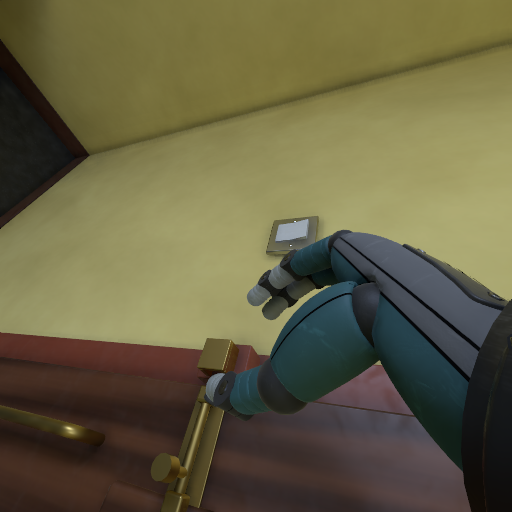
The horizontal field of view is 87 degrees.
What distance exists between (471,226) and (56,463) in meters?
0.593

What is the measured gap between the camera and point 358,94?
0.844 metres

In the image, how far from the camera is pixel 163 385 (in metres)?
0.316

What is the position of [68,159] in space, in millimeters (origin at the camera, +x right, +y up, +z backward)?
(-948, 488, -1368)

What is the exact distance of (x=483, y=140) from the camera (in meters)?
0.507

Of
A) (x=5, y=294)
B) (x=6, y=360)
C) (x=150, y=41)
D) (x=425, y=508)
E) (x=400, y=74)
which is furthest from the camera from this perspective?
(x=150, y=41)

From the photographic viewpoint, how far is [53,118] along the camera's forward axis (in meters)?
1.251

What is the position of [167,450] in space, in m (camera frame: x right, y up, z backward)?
(-0.087, -0.191, -0.266)

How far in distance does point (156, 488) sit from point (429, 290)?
1.000ft

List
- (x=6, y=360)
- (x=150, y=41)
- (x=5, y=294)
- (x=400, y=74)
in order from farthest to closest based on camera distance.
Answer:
(x=150, y=41), (x=400, y=74), (x=5, y=294), (x=6, y=360)

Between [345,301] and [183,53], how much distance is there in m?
1.170

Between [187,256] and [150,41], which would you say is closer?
[187,256]

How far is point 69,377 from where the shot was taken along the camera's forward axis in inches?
14.46

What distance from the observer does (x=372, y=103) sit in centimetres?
76.7

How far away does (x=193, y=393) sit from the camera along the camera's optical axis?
29.8 cm

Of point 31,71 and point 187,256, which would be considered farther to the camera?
point 31,71

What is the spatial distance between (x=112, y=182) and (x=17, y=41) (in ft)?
2.241

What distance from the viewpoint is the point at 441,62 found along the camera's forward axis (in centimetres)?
81.6

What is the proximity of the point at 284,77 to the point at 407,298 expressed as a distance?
108.0 centimetres

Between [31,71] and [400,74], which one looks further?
[31,71]

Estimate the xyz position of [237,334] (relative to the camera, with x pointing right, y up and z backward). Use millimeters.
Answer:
(-26, -111, -382)

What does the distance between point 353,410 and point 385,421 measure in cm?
2.6

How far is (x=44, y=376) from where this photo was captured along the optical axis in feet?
1.255
